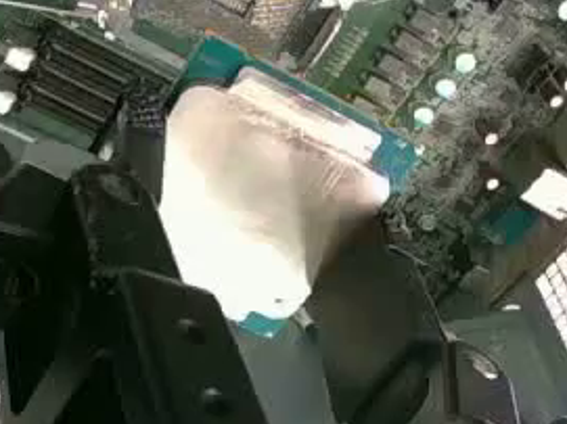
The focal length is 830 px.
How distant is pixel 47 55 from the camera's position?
1.039 ft

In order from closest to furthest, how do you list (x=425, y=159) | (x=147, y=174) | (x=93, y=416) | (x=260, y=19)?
(x=93, y=416) → (x=147, y=174) → (x=260, y=19) → (x=425, y=159)

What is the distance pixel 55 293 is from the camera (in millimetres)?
101

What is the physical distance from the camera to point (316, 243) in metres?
0.151

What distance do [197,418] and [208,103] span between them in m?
0.076

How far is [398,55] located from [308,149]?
0.196 meters

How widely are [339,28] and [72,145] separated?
4.66 inches

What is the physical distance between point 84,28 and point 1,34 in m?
0.033

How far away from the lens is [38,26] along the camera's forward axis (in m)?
0.314

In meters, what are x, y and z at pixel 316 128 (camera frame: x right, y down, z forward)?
(0.005, -0.014, 0.145)

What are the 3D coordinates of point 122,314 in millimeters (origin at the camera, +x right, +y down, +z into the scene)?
(-17, 11, 85)

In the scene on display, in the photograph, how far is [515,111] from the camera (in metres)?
0.350

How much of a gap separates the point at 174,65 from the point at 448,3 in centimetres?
10.7

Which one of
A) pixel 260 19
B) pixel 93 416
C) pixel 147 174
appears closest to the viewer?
pixel 93 416

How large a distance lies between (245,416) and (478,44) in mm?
280

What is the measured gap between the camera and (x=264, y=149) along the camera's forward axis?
0.469ft

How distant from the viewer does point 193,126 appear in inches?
5.51

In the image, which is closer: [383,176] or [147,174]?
[147,174]

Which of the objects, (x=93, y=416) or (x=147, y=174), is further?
(x=147, y=174)

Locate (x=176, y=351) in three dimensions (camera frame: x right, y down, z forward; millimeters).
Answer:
(-11, 14, 81)

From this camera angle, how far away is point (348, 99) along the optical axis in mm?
338

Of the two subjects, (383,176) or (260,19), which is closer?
(383,176)

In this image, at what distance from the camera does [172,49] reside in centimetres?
32.3
